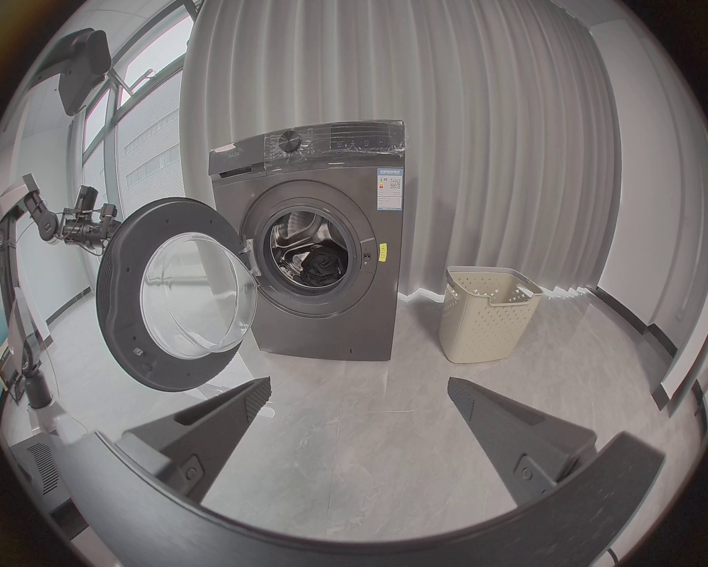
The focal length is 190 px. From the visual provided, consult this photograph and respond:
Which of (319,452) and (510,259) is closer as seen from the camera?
(319,452)

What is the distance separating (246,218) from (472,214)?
1141 millimetres

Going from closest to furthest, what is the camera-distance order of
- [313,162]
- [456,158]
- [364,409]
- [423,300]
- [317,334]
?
[313,162]
[364,409]
[317,334]
[456,158]
[423,300]

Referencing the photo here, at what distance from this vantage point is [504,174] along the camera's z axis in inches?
33.32

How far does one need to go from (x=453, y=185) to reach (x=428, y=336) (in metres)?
0.824

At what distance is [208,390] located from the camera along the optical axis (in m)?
0.610

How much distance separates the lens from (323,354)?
30.41 inches

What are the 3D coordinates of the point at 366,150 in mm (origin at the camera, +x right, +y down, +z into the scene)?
(30, -331, 420)

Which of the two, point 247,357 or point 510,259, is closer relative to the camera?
point 247,357

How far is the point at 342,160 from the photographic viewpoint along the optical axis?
0.442 meters

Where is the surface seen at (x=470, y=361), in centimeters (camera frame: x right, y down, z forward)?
(49.7, 33.7, 70.9)

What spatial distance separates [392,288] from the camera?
0.603 meters

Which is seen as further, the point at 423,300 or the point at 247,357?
the point at 423,300

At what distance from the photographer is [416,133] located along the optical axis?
79.6cm

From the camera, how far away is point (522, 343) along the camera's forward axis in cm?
76.9

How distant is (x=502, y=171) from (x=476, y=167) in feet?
0.591

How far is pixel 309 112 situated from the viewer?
0.764 metres

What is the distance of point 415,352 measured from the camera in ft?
2.677

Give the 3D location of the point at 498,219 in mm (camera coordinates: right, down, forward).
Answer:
(887, -392, 977)

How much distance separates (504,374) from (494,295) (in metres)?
0.379

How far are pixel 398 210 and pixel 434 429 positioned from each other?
68.6cm

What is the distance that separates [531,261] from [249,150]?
169.0 centimetres

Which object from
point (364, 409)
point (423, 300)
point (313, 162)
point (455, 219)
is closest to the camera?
point (313, 162)
